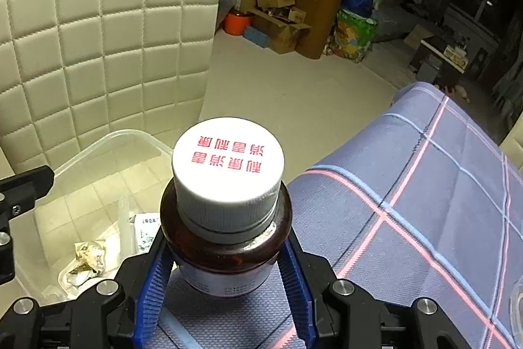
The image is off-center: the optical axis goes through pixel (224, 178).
Identify the brown medicine bottle and give its position relative to the camera as x, y, z in centimeters, using the axes x forward, y left, z up. (6.7, 0.0, -0.9)
